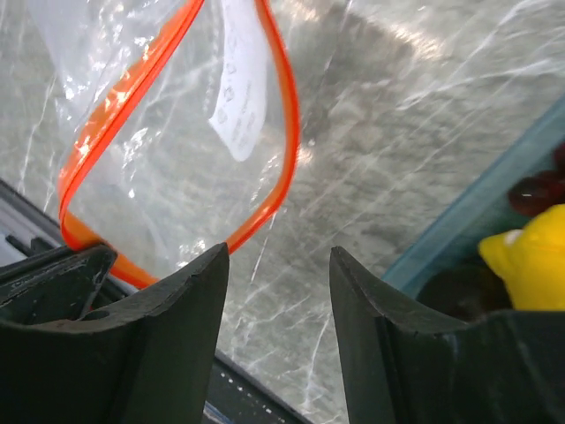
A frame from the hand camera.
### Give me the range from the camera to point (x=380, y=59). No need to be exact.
22 cm

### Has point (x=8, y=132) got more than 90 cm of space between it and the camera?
no

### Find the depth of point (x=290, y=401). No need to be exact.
35 cm

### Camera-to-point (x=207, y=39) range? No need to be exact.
28 cm

